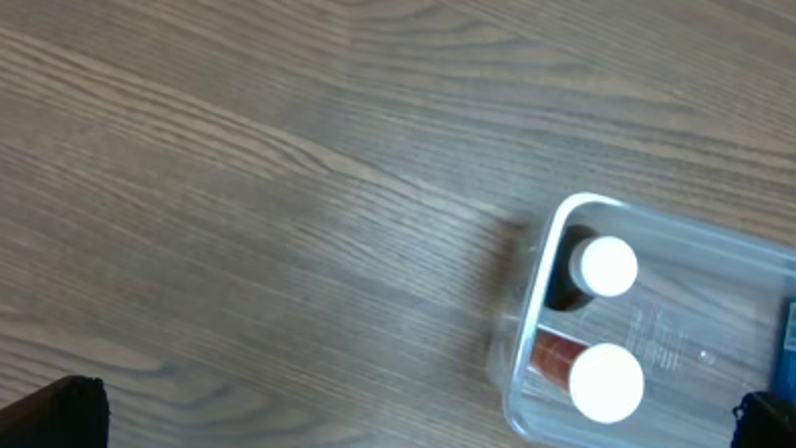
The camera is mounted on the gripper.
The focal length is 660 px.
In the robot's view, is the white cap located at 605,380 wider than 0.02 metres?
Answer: Yes.
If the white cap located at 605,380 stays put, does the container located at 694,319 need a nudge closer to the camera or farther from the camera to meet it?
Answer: Closer.
